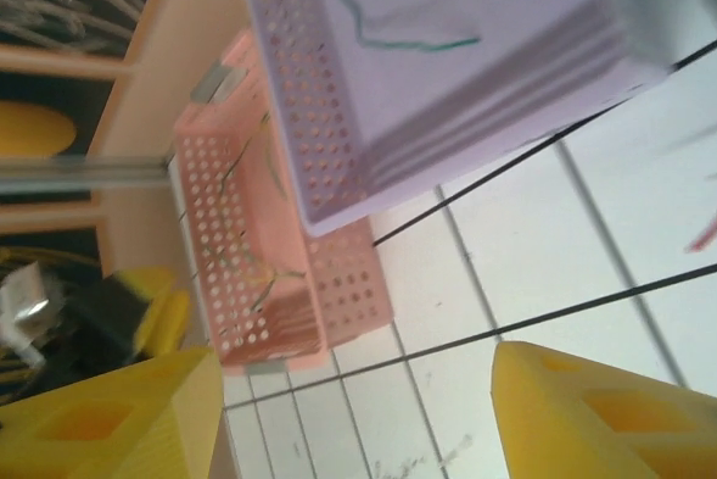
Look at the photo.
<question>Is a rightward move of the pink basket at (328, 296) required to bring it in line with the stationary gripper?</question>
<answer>Yep.</answer>
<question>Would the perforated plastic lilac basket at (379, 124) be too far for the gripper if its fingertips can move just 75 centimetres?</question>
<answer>Nope.</answer>
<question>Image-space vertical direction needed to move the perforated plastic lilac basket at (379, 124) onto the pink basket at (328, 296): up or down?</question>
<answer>Down.</answer>
